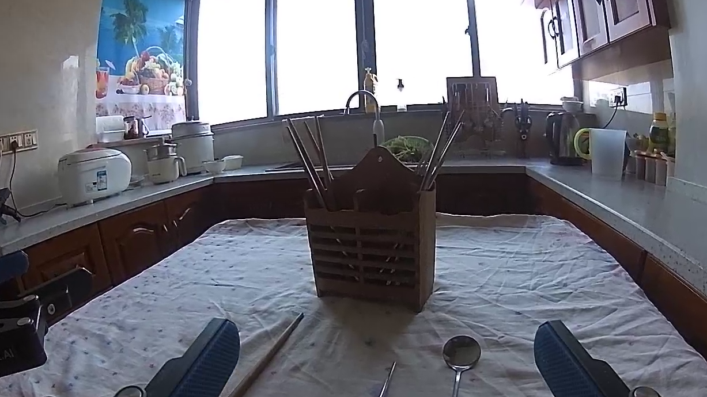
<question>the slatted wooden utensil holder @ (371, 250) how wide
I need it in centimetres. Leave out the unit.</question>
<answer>15.7</answer>
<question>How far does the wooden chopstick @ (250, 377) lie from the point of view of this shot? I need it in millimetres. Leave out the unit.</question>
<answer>280</answer>
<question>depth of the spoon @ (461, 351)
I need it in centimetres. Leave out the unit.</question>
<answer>29.9</answer>
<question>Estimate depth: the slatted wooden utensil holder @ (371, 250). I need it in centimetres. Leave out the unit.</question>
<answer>40.8</answer>
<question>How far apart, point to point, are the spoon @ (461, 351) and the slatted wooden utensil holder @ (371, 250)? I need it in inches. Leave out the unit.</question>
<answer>6.3</answer>
